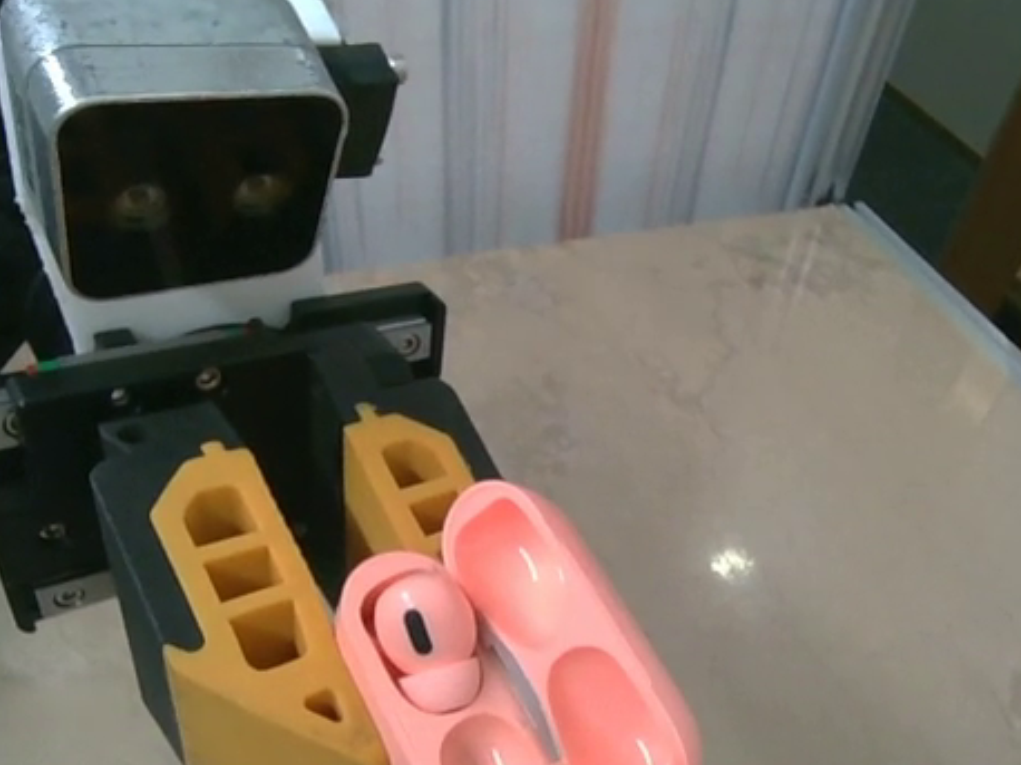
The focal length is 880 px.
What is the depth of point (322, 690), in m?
0.135
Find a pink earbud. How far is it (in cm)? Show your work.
Pixel: (426, 627)
Edges: (408, 576), (452, 710)
Size in the image = √((452 − 408)² + (710 − 576)²) = 141 px
Physical size ≈ 2.1 cm
Distance = focal length × physical size ÷ size in the image = 880 × 2.1 ÷ 141 = 13.1 cm
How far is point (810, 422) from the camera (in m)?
0.610
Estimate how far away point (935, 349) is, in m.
0.681
